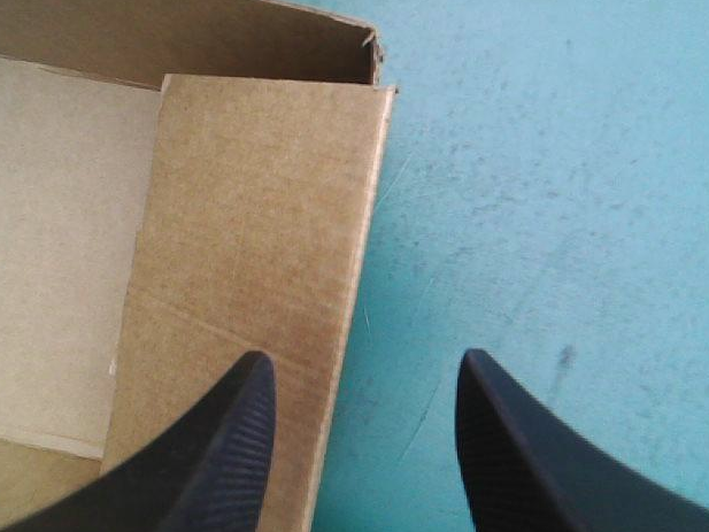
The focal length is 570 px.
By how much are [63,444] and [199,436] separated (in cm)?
23.3

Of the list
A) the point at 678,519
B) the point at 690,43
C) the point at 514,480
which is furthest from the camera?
the point at 690,43

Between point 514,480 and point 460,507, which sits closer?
point 514,480

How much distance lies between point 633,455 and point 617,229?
0.350ft

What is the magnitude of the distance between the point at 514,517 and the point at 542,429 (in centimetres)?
1.3

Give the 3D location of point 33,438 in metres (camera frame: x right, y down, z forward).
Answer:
(-0.154, 0.083, 0.279)

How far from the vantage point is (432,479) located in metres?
0.28

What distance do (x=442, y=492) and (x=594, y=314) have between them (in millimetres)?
111

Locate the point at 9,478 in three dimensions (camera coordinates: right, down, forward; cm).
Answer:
(-16.5, 10.2, 27.8)

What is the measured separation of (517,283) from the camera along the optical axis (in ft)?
0.89

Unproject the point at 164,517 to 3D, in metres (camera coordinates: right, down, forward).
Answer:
(-0.021, 0.028, 0.065)

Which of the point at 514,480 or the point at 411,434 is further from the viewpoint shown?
the point at 411,434

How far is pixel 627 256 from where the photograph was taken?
0.880 ft

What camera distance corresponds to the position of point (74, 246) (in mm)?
275

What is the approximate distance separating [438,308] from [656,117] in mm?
135

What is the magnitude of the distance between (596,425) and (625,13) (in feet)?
0.63

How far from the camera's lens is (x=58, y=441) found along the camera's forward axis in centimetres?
27.9

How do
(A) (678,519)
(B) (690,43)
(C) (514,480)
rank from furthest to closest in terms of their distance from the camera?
1. (B) (690,43)
2. (C) (514,480)
3. (A) (678,519)

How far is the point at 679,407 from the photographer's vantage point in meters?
0.27

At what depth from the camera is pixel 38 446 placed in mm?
279

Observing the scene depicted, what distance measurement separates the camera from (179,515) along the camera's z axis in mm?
66

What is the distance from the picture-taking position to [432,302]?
272mm
